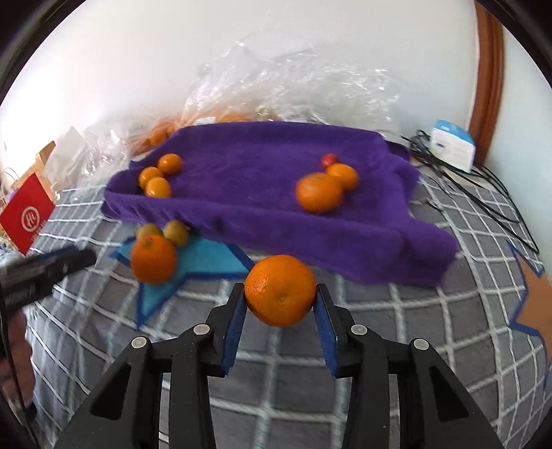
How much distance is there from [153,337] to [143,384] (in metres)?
0.094

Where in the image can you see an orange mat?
[533, 301]

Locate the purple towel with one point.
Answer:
[262,207]

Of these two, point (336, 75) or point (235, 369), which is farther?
point (336, 75)

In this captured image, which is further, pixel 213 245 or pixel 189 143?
pixel 189 143

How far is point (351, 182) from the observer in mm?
198

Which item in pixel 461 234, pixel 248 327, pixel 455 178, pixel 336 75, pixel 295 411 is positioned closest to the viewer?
pixel 295 411

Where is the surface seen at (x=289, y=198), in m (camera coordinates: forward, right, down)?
(0.209, 0.010, -0.036)

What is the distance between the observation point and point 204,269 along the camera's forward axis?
0.165 metres

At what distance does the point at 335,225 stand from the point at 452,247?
9.7 centimetres

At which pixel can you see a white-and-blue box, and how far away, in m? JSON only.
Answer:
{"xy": [452, 145], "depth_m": 0.251}

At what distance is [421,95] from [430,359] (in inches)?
20.43

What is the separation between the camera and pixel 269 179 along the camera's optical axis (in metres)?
0.237

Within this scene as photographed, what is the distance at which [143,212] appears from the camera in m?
0.187

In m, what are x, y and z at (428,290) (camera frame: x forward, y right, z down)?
(0.133, 0.115, 0.043)

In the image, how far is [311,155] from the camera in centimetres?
27.1

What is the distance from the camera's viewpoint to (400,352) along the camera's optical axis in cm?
6.5

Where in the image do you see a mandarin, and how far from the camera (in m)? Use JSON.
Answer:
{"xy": [280, 291], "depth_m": 0.101}

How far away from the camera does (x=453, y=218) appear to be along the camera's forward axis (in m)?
0.181

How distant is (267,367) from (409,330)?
0.098 metres

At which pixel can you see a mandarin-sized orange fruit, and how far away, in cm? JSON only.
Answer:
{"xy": [319, 192], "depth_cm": 17.7}

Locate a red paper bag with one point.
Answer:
(29, 216)

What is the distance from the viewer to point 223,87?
34.4 centimetres
